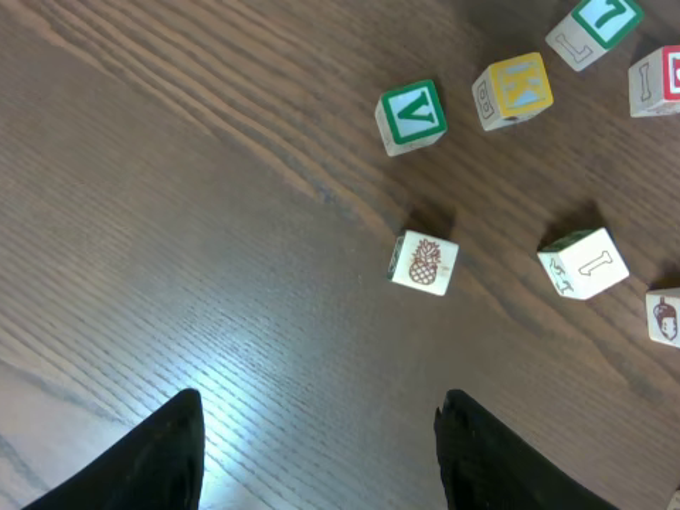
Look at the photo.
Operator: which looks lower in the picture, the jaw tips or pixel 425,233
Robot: The jaw tips.
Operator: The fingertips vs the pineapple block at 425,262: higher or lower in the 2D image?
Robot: Lower.
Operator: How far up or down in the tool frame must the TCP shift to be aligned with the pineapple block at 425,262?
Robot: 42 mm down.
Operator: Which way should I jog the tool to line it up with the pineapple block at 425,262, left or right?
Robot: Right.
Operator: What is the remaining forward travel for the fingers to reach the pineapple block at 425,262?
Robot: 154 mm.
